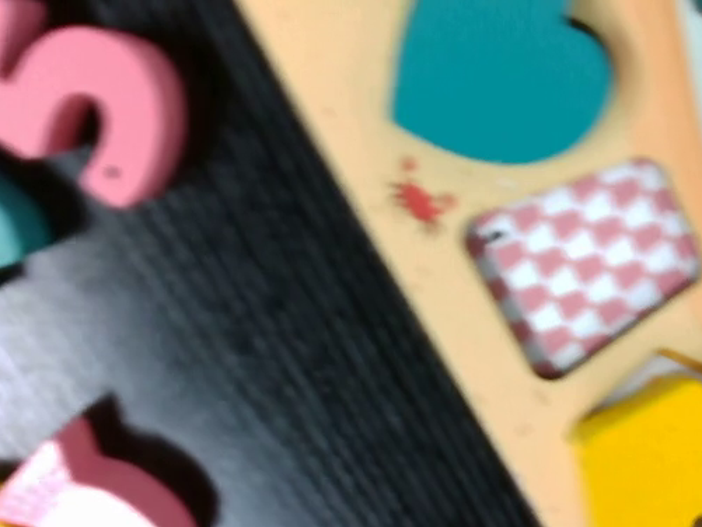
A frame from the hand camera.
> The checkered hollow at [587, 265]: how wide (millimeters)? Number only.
35
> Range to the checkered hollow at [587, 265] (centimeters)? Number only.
15
